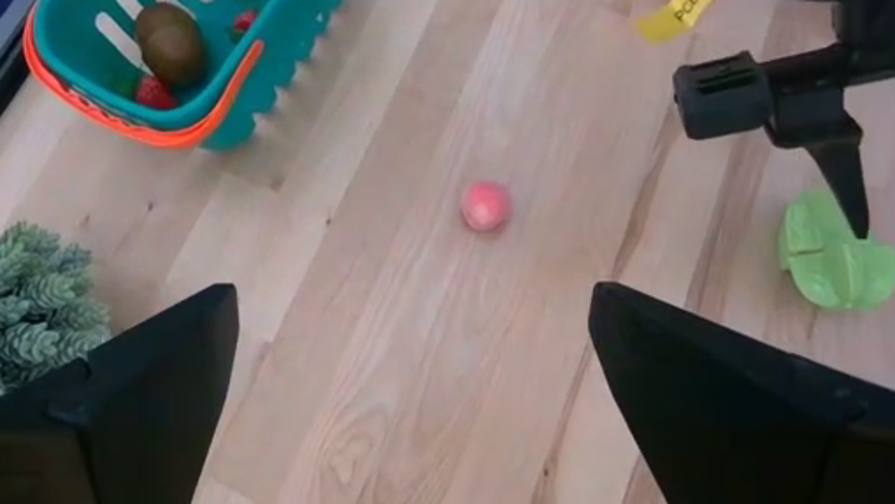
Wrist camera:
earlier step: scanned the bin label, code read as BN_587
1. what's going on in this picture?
a gripper's black jaws are over a wooden surface with a small pink ball, a teal basket holding a few items, a bit of greenery, a light green object and another black gripper-like part at the right.
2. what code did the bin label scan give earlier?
the bin label scan gave BN_587.
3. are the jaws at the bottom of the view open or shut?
they're open, with a wide gap between them.
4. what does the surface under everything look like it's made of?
light wood planks, or a wood-look finish
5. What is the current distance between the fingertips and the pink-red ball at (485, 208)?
27 cm.
